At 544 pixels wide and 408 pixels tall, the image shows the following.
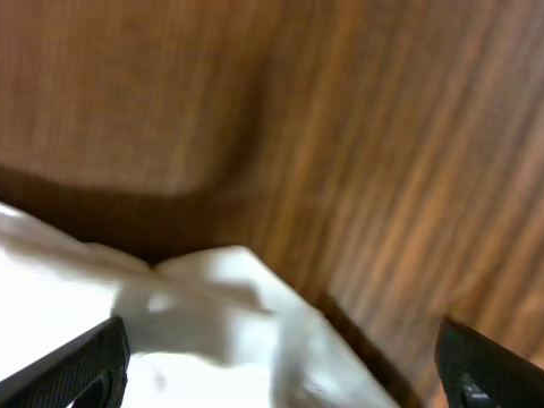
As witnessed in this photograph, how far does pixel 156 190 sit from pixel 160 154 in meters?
0.011

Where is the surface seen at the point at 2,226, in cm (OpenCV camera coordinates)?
(-8.0, 0.7, 11.3)

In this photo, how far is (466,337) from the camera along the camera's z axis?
8.0 centimetres

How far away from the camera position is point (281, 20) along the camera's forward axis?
0.087 meters

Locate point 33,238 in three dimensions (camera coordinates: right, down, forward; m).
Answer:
(-0.070, 0.010, 0.111)

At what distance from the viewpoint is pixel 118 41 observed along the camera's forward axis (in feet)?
0.327

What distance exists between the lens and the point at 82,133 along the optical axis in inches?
4.36

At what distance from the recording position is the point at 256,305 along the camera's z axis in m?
0.100

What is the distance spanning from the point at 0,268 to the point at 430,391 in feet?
0.416

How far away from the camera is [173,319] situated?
0.317 feet

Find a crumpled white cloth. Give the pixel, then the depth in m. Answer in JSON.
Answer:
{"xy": [67, 317], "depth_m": 0.104}

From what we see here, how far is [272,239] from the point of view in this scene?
0.337 feet

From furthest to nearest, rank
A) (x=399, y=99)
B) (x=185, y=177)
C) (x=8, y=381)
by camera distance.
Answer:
(x=185, y=177)
(x=399, y=99)
(x=8, y=381)

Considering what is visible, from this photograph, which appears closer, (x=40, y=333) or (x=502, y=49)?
(x=502, y=49)

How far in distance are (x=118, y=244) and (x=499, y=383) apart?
0.350 ft

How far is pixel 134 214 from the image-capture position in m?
0.113

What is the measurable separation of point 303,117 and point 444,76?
0.111 feet

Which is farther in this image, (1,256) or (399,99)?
(1,256)
